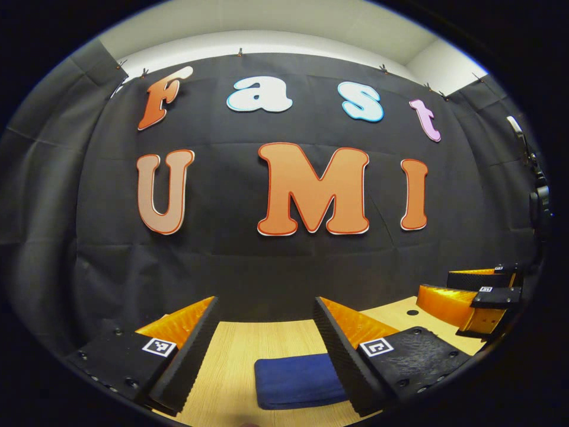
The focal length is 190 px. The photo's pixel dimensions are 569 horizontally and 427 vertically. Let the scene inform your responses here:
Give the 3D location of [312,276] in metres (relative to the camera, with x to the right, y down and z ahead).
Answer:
(0.102, 0.247, 0.628)

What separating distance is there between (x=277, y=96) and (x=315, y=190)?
17.20 inches

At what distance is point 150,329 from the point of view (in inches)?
2.60

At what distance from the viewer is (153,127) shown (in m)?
0.547

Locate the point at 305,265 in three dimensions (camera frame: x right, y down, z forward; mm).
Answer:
(74, 200, 625)

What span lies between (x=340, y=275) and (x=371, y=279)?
131 mm

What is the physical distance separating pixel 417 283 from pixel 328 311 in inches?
31.14

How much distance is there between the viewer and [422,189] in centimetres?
61.1

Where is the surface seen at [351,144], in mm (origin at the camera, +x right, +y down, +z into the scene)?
(243, -277, 606)

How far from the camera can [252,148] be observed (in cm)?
58.5

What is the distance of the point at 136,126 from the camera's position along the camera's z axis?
1.772 ft

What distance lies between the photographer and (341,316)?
0.102m

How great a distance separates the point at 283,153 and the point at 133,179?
0.589 m

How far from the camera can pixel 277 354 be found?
0.436 m

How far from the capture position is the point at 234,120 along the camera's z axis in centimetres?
57.5

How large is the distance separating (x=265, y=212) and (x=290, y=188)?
116 mm

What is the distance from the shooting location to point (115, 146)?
0.499 metres

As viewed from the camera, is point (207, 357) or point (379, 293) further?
point (379, 293)

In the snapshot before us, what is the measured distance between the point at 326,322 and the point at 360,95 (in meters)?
0.856

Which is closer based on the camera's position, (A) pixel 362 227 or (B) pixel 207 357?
(B) pixel 207 357
